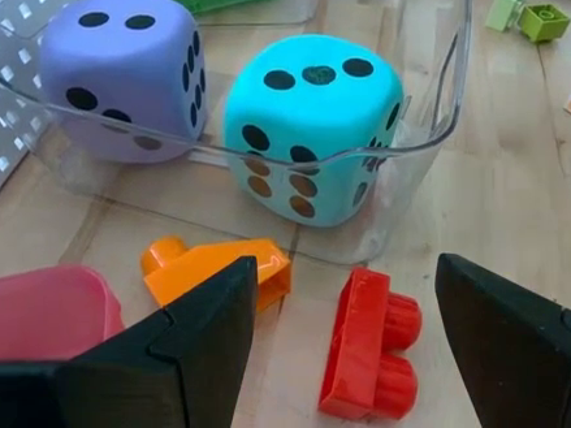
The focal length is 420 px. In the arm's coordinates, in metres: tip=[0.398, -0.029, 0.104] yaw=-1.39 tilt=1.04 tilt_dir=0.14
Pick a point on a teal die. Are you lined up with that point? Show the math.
Teal die: pixel (308, 126)
Where the gripper would land, going straight down: (323, 381)
Offset right in the picture ≈ -0.009 m
Offset up in the picture ≈ 0.098 m
Picture right, in the arm's axes = (cos(yaw), sin(yaw)) = (cos(-1.39), sin(-1.39)) = (0.180, -0.984)
Picture up, in the arm's axes = (-sin(yaw), cos(yaw)) = (0.984, 0.180)
Move = offset right · picture right + offset up · picture up = -0.009 · (0.180, -0.984) + 0.098 · (0.984, 0.180) = (0.095, 0.026) m
Goal = tip + move = (0.398, -0.029) + (0.095, 0.026) = (0.493, -0.003) m
Length of the move = √(0.095² + 0.026²) = 0.098 m
Lined up (within 0.02 m)? 0.098 ≥ 0.02, so no
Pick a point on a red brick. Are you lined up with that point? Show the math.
Red brick: pixel (367, 342)
Where the gripper would land, going straight down: (323, 381)
Offset right in the picture ≈ 0.019 m
Offset up in the picture ≈ 0.014 m
Picture right, in the arm's axes = (cos(yaw), sin(yaw)) = (cos(-1.39), sin(-1.39)) = (0.180, -0.984)
Picture up, in the arm's axes = (-sin(yaw), cos(yaw)) = (0.984, 0.180)
Move = offset right · picture right + offset up · picture up = 0.019 · (0.180, -0.984) + 0.014 · (0.984, 0.180) = (0.017, -0.016) m
Goal = tip + move = (0.398, -0.029) + (0.017, -0.016) = (0.415, -0.045) m
Length of the move = √(0.017² + (-0.016)²) = 0.023 m
Lined up (within 0.02 m)? 0.023 ≥ 0.02, so no
